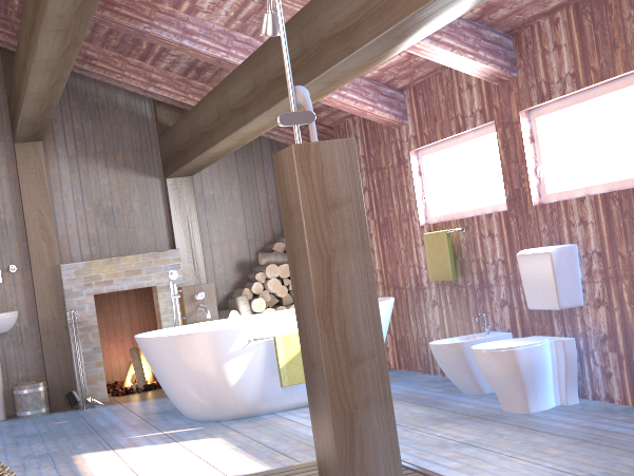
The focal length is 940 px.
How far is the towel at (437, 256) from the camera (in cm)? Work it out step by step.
Edge pixels: (437, 231), (441, 281)
Actual span ≈ 36.7 cm
Apparent span = √((441 - 437)² + (281 - 231)²) = 50 px
Depth = focal length · actual span / apparent span = 940 · 36.7 / 50 = 690.0 cm
